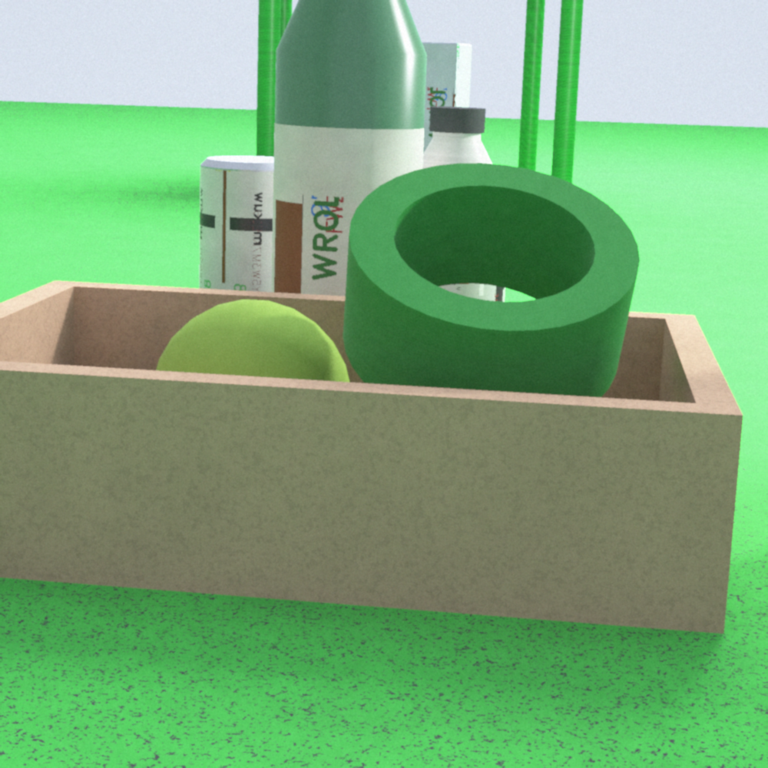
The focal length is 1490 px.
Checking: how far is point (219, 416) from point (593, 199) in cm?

18.1

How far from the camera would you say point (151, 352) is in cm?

69.6

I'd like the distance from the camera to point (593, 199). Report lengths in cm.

58.6

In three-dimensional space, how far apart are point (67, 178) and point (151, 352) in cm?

151.8

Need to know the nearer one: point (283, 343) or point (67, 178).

point (283, 343)

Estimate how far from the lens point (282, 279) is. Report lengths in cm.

75.3

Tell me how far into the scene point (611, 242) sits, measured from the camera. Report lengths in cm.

56.4

